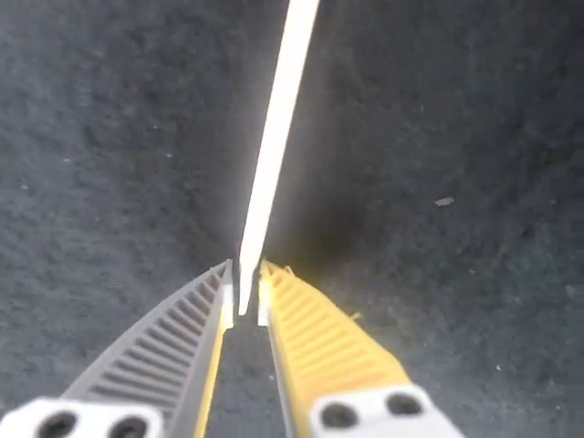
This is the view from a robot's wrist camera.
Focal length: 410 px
Judging by eye, the point at <338, 22> is 9.3cm from the camera.
The range from the camera to the single thin wooden chopstick near <273, 137> is 10.4cm.
The direct distance between the point at <285, 327> and the single thin wooden chopstick near <273, 137> works out to 4.7cm.
Looking through the camera, the point at <544, 26> is about 9.1cm away.
Looking at the point at <223, 264> and the point at <306, 399>, the one further back is the point at <223, 264>.
The point at <454, 102> is at a depth of 9.8cm.
Of the point at <323, 286> and the point at <285, 327>, the more remote from the camera is the point at <323, 286>.
